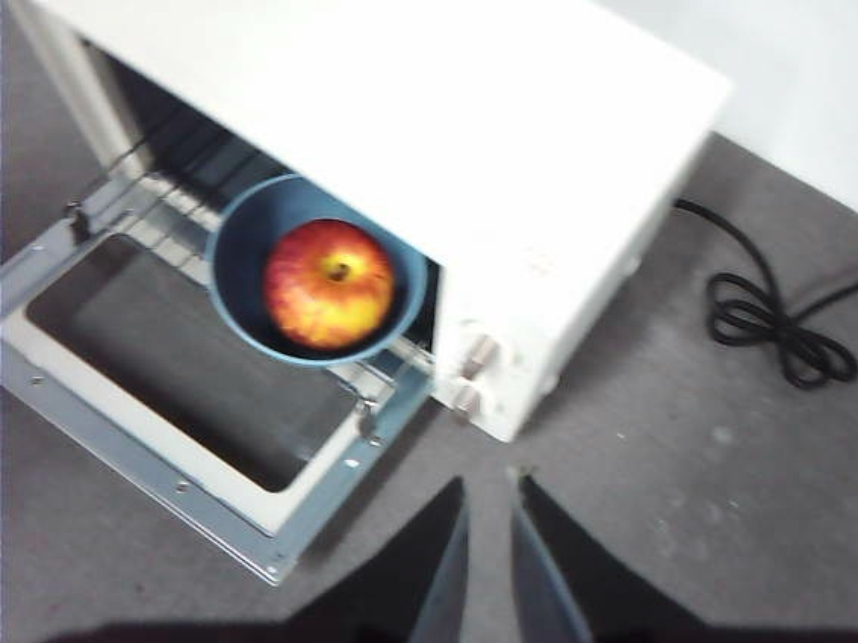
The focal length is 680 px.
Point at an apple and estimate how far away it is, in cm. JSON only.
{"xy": [327, 276], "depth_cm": 37.5}
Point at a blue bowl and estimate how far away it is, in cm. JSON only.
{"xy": [277, 205], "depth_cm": 40.8}
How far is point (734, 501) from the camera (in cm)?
50.7
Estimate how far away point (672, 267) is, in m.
0.585
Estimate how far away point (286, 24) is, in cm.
35.9
